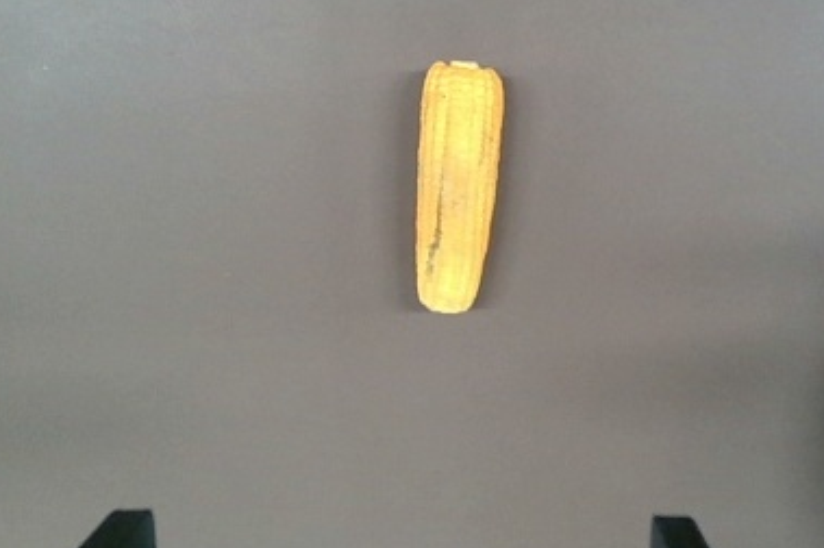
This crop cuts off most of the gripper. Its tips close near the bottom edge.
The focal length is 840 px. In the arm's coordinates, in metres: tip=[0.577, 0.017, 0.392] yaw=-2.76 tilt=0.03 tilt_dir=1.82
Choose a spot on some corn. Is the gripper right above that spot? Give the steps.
Corn: at (464, 94)
Spot straight below the gripper: (445, 243)
Offset right in the image ≈ 0.013 m
Offset up in the image ≈ 0.089 m
Image right, in the arm's axes = (cos(yaw), sin(yaw)) = (cos(-2.76), sin(-2.76)) = (-0.928, -0.372)
Image up, in the arm's axes = (-sin(yaw), cos(yaw)) = (0.372, -0.928)
Move = offset right · image right + offset up · image up = 0.013 · (-0.928, -0.372) + 0.089 · (0.372, -0.928) = (0.021, -0.087) m
Target = tip + move = (0.577, 0.017) + (0.021, -0.087) = (0.598, -0.070) m
Length of the move = √(0.021² + (-0.087)²) = 0.089 m
Lined up (within 0.02 m)? 0.089 ≥ 0.02, so no
